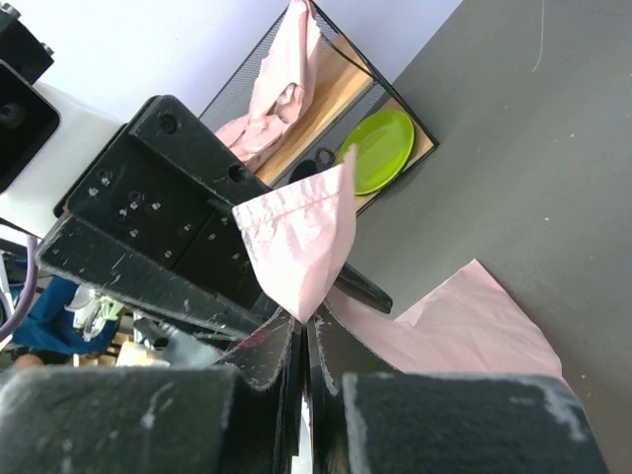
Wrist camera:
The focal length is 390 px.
How far from the camera would you say the spot at 295,237 is?
1: 3.2 inches
2: 4.6 inches
=> 2
What is the depth value of the spot at 144,255?
1: 6.3 inches
2: 13.1 inches
3: 3.1 inches
4: 1.5 inches
=> 1
From this vantage point, how far off is the spot at 371,273?
1: 22.8 inches
2: 39.3 inches
=> 1
So which is further, the spot at 159,296 or the spot at 146,328?
1: the spot at 159,296
2: the spot at 146,328
=> 2
Can you see whether the spot at 228,401 or the spot at 286,134 is farther from the camera?
1: the spot at 286,134
2: the spot at 228,401
=> 1
